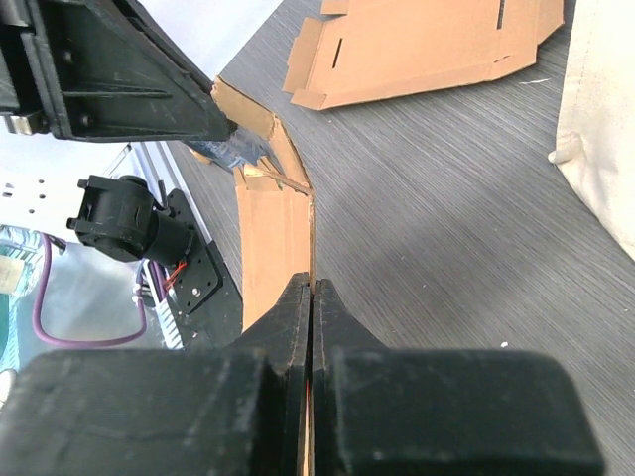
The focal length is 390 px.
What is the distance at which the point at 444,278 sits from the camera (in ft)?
1.122

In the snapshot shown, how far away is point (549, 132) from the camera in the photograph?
333 mm

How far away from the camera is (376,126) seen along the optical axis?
1.422ft

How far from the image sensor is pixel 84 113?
19.4 cm

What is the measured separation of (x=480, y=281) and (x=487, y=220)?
0.054 meters

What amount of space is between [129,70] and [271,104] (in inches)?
14.63

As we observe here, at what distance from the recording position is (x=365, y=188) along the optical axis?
1.364 feet

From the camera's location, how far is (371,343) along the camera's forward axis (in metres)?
0.083

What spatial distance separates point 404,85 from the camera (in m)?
0.416

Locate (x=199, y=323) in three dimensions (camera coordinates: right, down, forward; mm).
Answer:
(-147, 106, 478)

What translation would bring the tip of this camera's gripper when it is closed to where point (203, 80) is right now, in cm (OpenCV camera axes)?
(-6.0, -10.4, 6.1)

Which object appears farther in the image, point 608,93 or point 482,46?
point 482,46

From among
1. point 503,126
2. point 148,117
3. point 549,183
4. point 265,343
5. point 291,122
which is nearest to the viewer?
point 265,343

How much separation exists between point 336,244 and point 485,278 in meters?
0.152

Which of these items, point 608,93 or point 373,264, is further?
point 373,264

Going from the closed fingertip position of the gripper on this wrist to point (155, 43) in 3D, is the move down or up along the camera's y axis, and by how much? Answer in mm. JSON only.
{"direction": "up", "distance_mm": 117}

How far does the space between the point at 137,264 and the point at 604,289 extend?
1.885ft

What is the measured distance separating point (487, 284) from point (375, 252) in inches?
4.27

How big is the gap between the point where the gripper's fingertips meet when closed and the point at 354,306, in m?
0.238

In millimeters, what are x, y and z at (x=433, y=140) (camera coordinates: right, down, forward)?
(115, -98, 391)

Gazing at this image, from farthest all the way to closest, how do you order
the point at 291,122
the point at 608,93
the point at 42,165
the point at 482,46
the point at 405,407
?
1. the point at 42,165
2. the point at 291,122
3. the point at 482,46
4. the point at 608,93
5. the point at 405,407

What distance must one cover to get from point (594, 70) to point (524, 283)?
0.157 meters

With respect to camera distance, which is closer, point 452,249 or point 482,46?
point 452,249

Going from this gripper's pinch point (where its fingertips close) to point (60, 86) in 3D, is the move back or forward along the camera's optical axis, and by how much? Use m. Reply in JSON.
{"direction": "forward", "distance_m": 0.029}

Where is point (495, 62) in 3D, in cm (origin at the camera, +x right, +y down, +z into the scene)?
(16.9, -16.8, 36.9)

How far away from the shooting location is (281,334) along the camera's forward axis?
0.287 feet

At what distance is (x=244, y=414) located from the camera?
0.111ft
